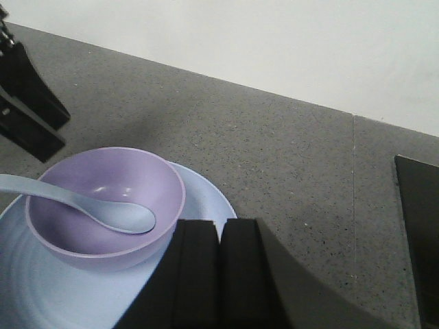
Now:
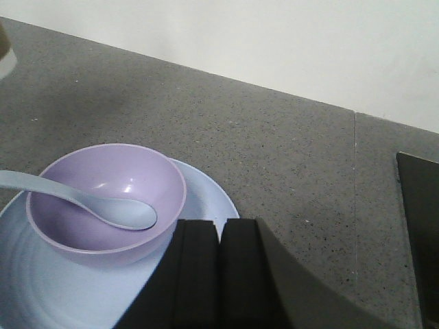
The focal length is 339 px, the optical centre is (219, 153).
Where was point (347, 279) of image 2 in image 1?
[346, 283]
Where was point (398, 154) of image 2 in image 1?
[396, 157]
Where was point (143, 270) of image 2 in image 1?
[141, 274]
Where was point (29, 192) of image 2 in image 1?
[28, 196]
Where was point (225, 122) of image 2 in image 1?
[224, 125]
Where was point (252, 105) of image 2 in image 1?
[251, 108]
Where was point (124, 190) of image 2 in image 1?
[123, 193]
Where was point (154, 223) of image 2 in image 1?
[153, 226]
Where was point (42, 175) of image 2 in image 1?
[41, 179]
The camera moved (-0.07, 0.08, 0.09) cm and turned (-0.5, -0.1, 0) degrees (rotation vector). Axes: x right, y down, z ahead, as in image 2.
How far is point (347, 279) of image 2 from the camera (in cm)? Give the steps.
In image 1: (346, 283)
Lens distortion: small
Without the rotation = (346, 283) rotated by (0.5, 0.1, 0) degrees = (346, 280)
Disparity in x = 346 − 347 = -1 px, too small to triangulate
Depth by eye ≈ 33.6 cm
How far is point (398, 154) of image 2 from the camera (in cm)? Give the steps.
In image 1: (396, 157)
Lens distortion: small
Without the rotation = (396, 157) rotated by (0.5, 0.1, 0) degrees = (397, 154)
Disparity in x = 397 − 398 = -1 px, too small to triangulate
Depth by eye ≈ 50.5 cm
